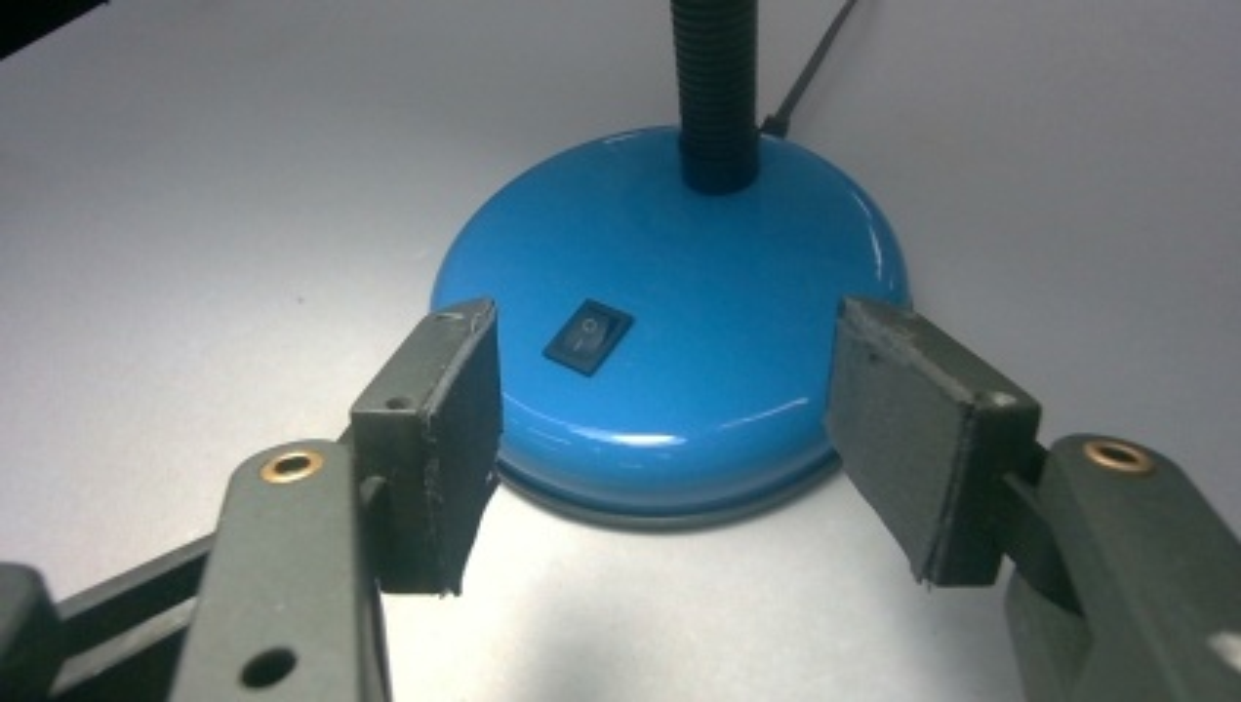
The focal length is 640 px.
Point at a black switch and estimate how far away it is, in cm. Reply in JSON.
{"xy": [586, 337], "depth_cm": 16.2}
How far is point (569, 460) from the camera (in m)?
0.15
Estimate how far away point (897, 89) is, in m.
0.25
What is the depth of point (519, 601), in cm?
14.9
